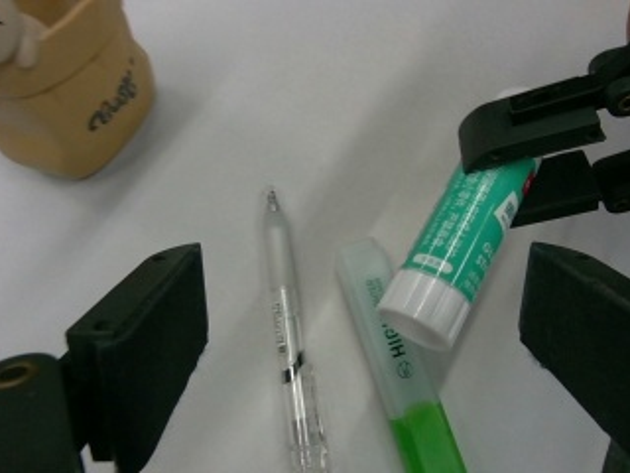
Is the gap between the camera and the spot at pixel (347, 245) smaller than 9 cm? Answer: No.
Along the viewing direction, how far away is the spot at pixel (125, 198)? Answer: Approx. 22.1 cm.
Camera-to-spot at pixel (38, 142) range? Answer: Approx. 19.3 cm.
